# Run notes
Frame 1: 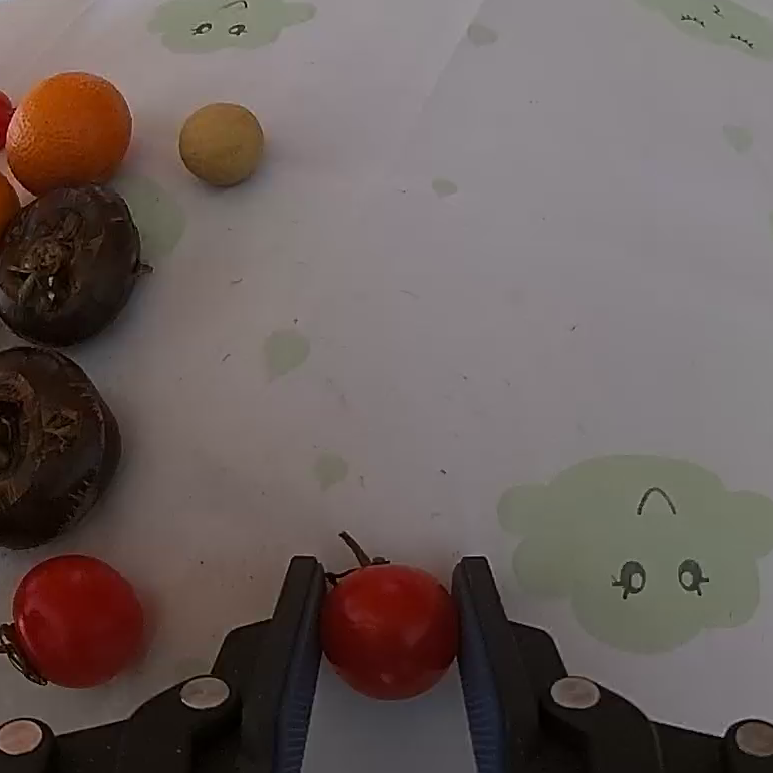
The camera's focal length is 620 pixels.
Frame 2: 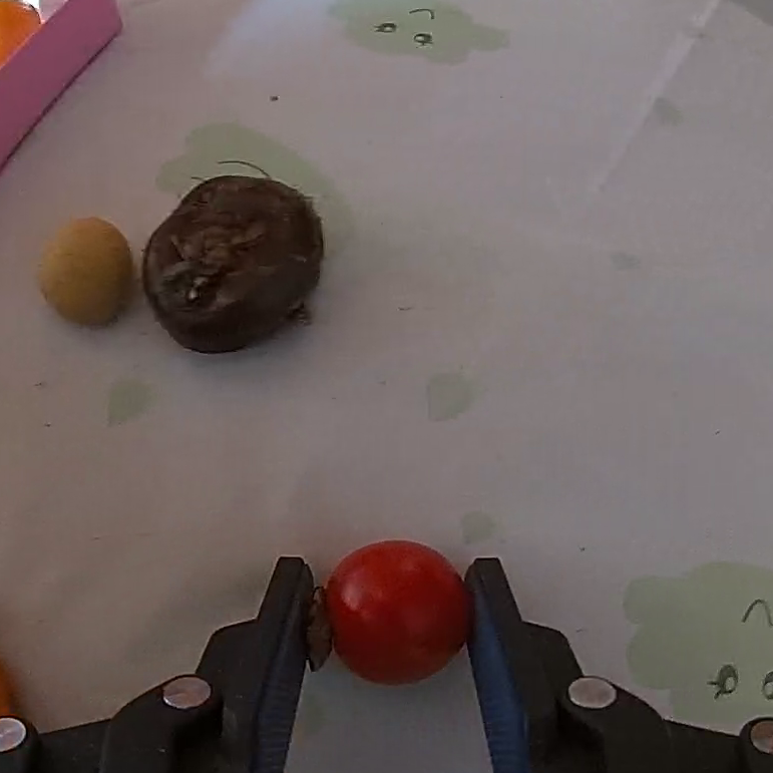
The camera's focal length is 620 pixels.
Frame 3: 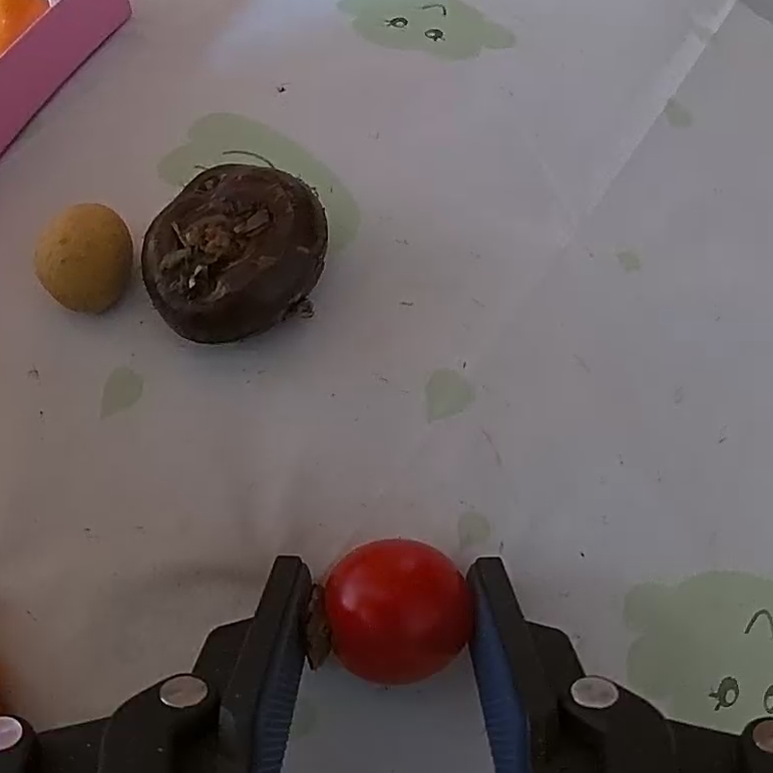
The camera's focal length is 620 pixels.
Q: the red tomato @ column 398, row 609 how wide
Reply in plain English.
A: It measures about 26 millimetres.
